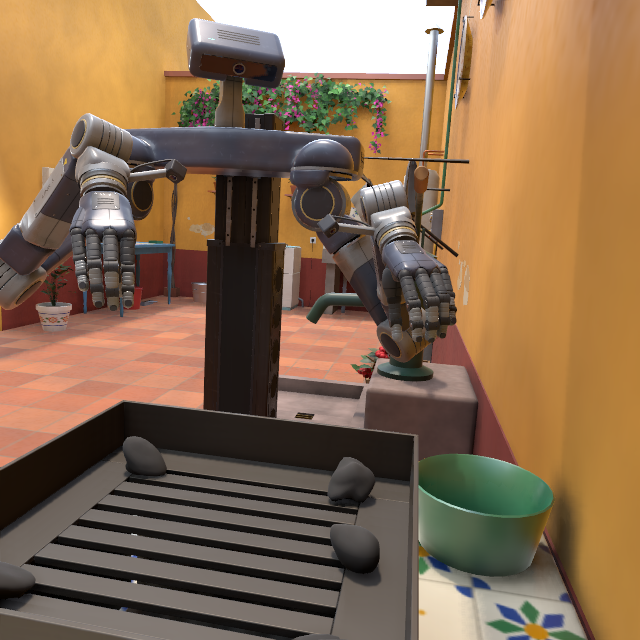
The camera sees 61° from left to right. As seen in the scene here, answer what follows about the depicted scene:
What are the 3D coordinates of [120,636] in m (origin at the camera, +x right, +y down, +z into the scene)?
(-0.088, 0.140, 0.242)

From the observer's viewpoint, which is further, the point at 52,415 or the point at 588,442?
the point at 52,415

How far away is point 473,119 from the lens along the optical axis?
2.470m

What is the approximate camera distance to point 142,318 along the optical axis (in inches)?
241.03

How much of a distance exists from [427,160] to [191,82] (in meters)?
6.263

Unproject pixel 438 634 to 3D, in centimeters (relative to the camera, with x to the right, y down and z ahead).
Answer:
(11.3, 30.0, 52.2)

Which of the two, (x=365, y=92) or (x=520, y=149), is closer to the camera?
(x=520, y=149)

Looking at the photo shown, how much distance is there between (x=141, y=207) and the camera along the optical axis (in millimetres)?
1107

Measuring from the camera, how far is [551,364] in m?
0.775

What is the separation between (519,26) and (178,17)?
799.1cm

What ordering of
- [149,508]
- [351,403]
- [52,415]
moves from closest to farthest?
1. [149,508]
2. [351,403]
3. [52,415]

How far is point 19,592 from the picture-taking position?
322mm

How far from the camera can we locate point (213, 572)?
1.195ft

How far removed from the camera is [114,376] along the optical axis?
3.793 meters

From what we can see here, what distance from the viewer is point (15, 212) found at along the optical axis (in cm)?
508.6

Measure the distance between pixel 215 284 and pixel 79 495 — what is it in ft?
2.793

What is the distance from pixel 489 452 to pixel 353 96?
22.166ft

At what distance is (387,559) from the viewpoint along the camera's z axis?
0.391 metres

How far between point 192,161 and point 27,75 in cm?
509.8

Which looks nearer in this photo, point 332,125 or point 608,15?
point 608,15

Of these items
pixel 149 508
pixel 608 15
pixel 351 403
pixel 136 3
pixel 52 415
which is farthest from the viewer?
pixel 136 3

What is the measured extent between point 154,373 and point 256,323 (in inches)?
113.33

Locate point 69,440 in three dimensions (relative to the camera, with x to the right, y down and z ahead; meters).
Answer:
(-0.216, 0.104, 0.471)
